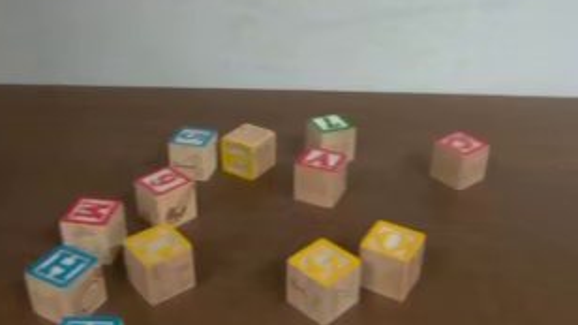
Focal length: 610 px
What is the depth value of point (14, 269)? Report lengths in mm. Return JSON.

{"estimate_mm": 382}

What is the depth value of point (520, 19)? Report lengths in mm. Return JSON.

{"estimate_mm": 593}

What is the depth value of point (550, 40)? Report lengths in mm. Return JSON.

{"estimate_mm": 603}

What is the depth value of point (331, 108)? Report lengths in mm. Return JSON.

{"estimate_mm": 598}

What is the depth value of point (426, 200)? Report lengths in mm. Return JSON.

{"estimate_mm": 458}

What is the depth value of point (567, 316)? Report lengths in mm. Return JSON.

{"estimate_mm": 352}

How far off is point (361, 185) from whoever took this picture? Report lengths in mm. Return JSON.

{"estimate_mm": 476}

